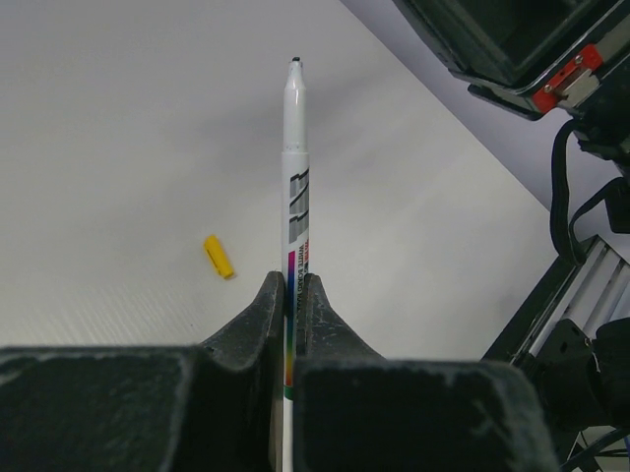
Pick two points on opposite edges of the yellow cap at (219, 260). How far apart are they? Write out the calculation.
Real size: about 4.1 cm
Edges: (208, 238), (228, 277)
Size in the image = sqrt((228 - 208)^2 + (277 - 238)^2) = 44 px
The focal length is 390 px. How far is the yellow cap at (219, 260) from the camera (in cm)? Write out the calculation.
Depth = focal length * real size / size in the image = 390 * 4.1 / 44 = 36.3 cm
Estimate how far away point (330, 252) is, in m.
0.402
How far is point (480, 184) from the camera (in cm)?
54.5
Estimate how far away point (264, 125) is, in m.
0.454
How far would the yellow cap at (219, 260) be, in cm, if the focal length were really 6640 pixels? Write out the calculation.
Depth = focal length * real size / size in the image = 6640 * 4.1 / 44 = 618.7 cm
